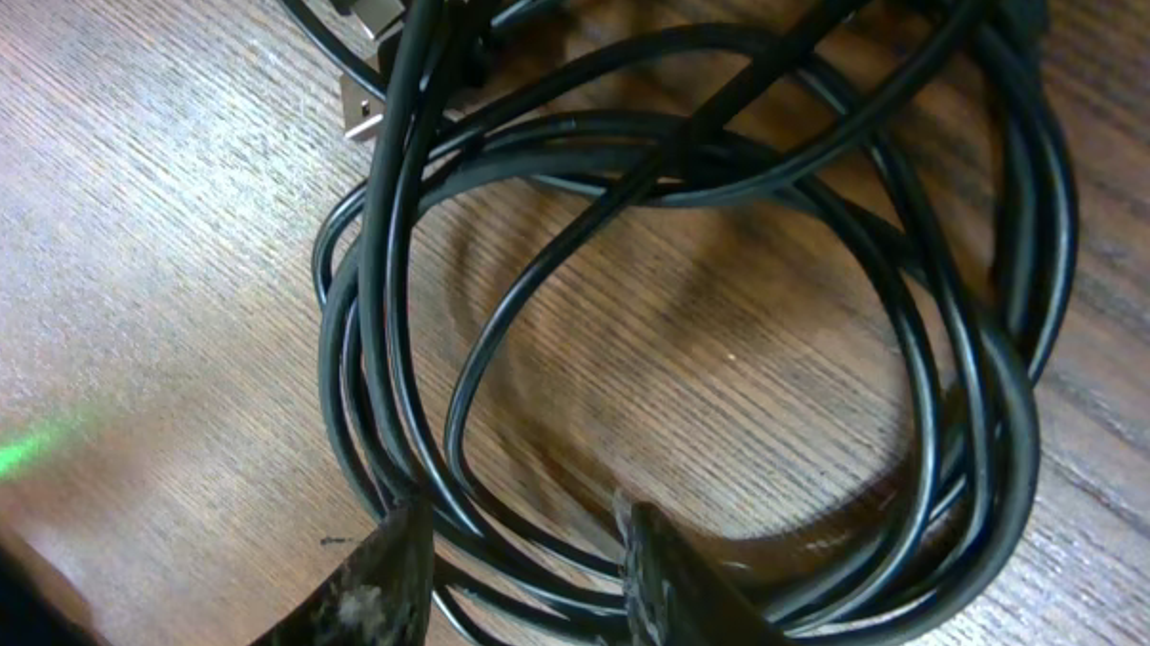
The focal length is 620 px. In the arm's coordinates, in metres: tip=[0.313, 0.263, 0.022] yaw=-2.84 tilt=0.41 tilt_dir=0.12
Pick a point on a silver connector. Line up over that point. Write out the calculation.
Silver connector: pixel (376, 8)
Going straight down, the gripper lands at: (596, 430)
Error right in the image: about -0.040 m
Error up in the image: about 0.076 m
Image right, in the arm's axes = (cos(yaw), sin(yaw)) = (cos(-2.84), sin(-2.84)) = (-0.955, -0.297)
Image up, in the arm's axes = (-sin(yaw), cos(yaw)) = (0.297, -0.955)
Move = error right * image right + error up * image up = -0.040 * (-0.955, -0.297) + 0.076 * (0.297, -0.955) = (0.061, -0.061) m
Target = tip + move = (0.313, 0.263) + (0.061, -0.061) = (0.374, 0.202) m
Distance to move = sqrt(0.061^2 + (-0.061)^2) = 0.086 m
Lined up already (within 0.02 m)? 0.086 >= 0.02, so no
